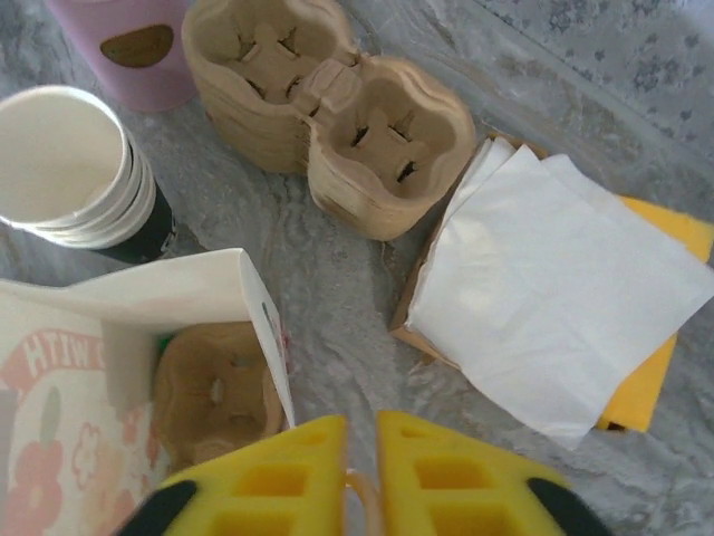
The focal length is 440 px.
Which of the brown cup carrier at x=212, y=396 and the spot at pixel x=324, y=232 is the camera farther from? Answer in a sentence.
Measured from the camera, the farther of the brown cup carrier at x=212, y=396 and the spot at pixel x=324, y=232 is the spot at pixel x=324, y=232.
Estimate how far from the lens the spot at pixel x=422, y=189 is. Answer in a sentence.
The depth at the spot at pixel x=422, y=189 is 30.9 cm.
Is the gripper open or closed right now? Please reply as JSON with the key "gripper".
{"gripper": "slightly open"}
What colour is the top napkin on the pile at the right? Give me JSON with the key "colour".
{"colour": "white"}
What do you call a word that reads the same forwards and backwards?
It is called a palindrome.
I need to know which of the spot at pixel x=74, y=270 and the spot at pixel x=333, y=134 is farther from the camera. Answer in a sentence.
Looking at the spot at pixel x=74, y=270 and the spot at pixel x=333, y=134, the one further back is the spot at pixel x=74, y=270.
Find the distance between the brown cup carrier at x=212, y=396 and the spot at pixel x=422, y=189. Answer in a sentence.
The actual distance between the brown cup carrier at x=212, y=396 and the spot at pixel x=422, y=189 is close to 24.3 cm.
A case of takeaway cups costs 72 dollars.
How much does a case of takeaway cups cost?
72 dollars
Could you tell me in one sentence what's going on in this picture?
A gripper with yellow fingers is above a grey marbled surface holding cardboard cup carriers, stacked paper cups, a pile of napkins and an open paper bag or box with another carrier inside.
